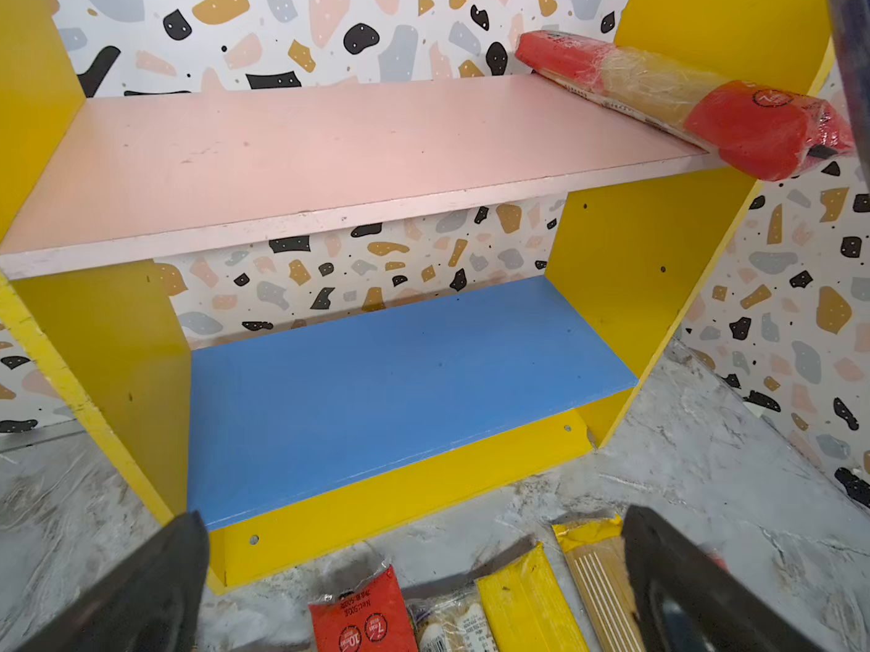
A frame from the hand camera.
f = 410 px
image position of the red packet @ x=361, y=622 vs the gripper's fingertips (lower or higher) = lower
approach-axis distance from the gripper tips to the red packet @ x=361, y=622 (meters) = 0.158
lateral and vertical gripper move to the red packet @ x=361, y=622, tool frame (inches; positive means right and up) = -1.9, -13.1
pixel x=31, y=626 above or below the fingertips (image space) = below
